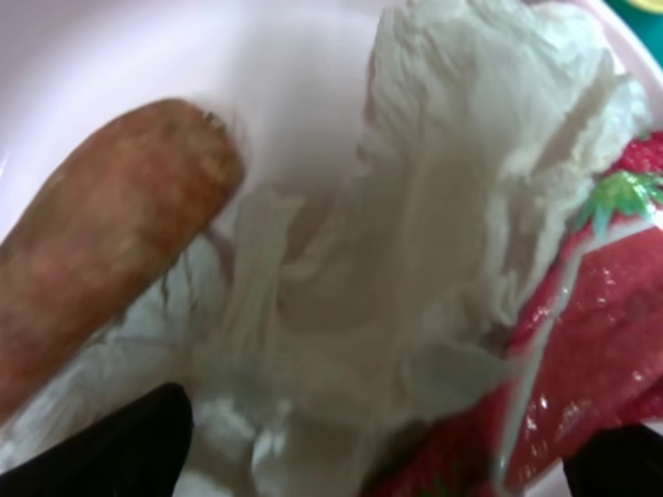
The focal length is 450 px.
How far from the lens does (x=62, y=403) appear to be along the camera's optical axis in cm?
10.6

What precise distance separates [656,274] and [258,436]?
0.083 m

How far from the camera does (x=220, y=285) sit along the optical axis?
0.103 meters

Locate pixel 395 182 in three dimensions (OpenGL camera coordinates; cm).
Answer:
(1.3, 1.3, -8.6)

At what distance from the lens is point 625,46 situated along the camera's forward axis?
71mm

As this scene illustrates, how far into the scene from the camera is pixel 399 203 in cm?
8.5

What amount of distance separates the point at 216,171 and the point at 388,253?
3.7cm

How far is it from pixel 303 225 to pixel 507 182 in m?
0.045

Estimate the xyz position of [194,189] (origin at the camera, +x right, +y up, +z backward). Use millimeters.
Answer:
(-25, 11, -87)

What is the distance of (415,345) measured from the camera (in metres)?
0.077

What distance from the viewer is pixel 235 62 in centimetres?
9.4

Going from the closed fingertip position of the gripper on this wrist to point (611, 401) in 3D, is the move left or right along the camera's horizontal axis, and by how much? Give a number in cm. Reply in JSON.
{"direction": "right", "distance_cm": 3.5}

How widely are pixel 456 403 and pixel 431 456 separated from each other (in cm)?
1.1

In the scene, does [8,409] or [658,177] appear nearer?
[658,177]

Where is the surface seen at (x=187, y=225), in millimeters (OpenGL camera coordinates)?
(-28, 4, -90)

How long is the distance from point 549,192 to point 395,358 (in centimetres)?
3.9

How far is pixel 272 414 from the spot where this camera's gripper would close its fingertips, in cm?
2.1

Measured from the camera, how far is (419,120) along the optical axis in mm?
81

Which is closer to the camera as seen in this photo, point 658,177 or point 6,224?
point 658,177

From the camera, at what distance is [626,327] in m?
0.068

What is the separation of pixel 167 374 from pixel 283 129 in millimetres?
61

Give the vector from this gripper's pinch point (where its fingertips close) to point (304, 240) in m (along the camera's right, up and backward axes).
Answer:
(-0.014, 0.036, -0.005)

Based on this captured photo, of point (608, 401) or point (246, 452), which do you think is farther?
point (246, 452)

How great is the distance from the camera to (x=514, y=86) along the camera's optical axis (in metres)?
0.074
